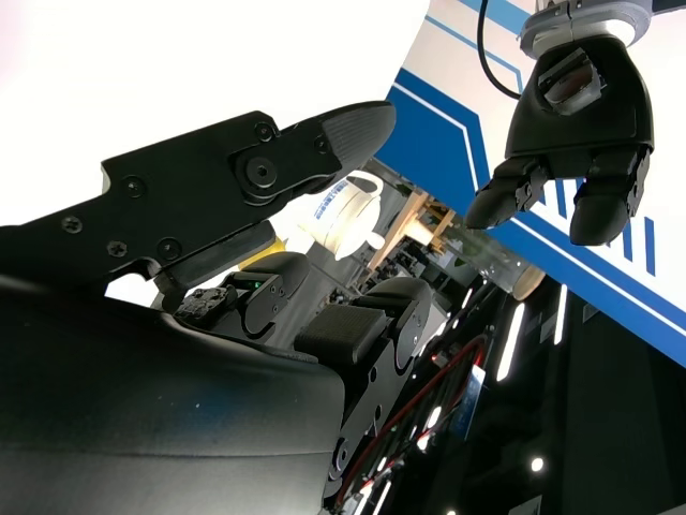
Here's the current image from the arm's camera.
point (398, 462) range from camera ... 15.9 feet
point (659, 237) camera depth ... 3.4 feet
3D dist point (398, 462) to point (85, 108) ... 17.3 feet
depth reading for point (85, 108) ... 0.7 feet
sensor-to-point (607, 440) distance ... 10.2 feet
